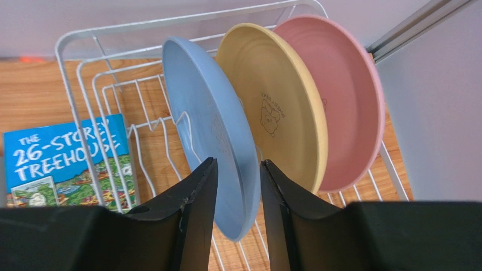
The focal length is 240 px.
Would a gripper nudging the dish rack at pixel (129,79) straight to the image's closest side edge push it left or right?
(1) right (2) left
(2) left
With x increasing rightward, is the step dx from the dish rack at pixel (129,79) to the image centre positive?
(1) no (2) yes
(2) yes
